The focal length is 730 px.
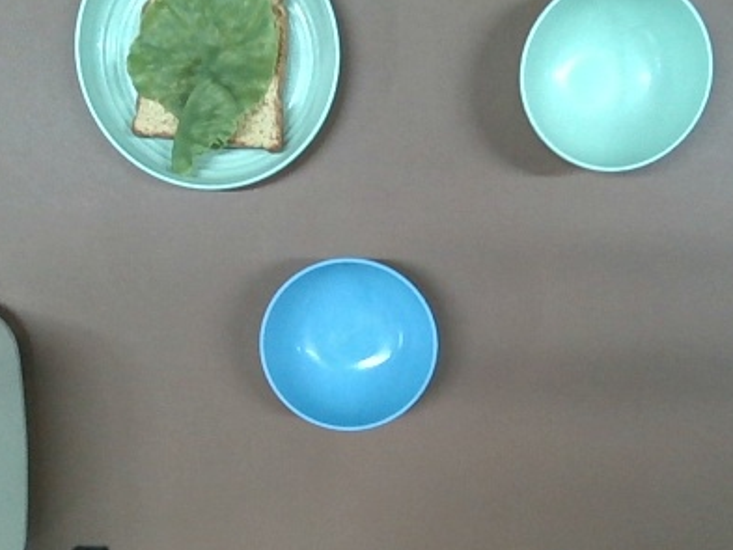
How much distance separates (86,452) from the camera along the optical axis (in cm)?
62.5

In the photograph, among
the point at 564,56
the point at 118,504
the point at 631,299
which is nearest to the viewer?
the point at 564,56

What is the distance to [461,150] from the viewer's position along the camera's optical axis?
581 millimetres

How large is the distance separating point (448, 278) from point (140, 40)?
0.30 m

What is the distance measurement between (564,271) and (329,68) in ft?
0.81

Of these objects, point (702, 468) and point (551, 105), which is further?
point (702, 468)

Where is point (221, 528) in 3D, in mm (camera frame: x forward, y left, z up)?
(631, 130, -226)

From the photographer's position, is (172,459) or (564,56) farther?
(172,459)

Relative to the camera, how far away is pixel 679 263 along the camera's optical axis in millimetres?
587

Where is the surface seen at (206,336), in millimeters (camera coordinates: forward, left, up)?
(609, 135, -52)

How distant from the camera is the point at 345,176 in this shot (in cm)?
58.8

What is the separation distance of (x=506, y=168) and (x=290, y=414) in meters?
0.27

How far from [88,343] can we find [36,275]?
71 millimetres

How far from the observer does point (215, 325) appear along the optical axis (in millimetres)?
608

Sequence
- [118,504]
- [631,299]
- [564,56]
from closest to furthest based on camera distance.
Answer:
[564,56] < [631,299] < [118,504]

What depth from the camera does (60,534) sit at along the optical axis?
0.64 meters

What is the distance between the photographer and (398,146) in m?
0.58

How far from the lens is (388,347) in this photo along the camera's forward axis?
591 mm

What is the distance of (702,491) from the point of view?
0.61m

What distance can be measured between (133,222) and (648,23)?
0.42m

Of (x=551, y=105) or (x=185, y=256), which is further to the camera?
(x=185, y=256)

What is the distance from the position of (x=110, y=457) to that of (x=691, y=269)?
51.7 centimetres

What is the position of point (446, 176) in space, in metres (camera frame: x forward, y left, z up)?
(0.585, -0.064, 0.079)
